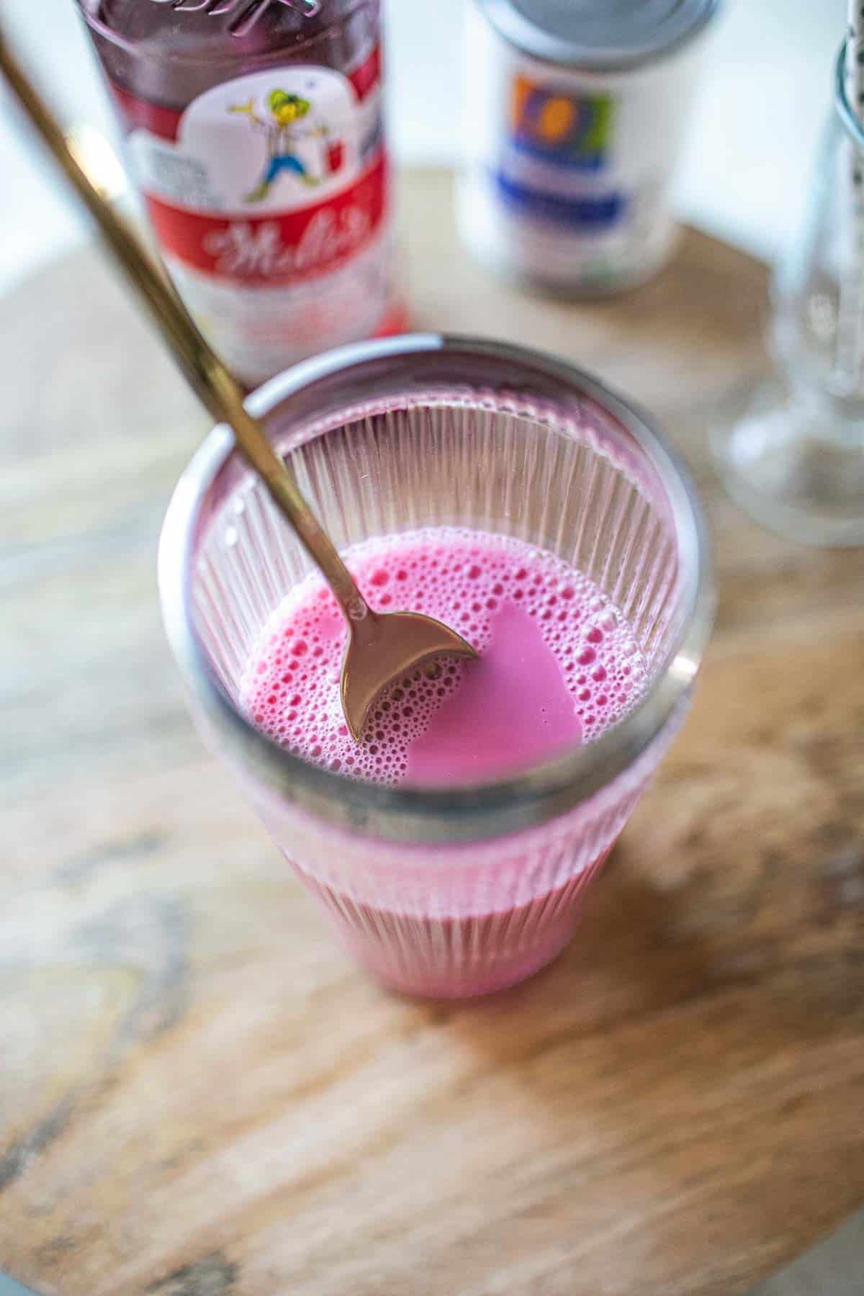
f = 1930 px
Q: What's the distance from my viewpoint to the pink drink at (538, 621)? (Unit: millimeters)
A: 350 millimeters
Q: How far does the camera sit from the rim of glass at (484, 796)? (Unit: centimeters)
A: 28.3 centimeters
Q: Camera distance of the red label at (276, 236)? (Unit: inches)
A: 15.0 inches
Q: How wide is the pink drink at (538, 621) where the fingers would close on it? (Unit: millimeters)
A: 92 millimeters
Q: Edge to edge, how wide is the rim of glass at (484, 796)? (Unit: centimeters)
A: 8.5 centimeters
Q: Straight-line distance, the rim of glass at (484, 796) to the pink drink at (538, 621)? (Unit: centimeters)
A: 7.3 centimeters
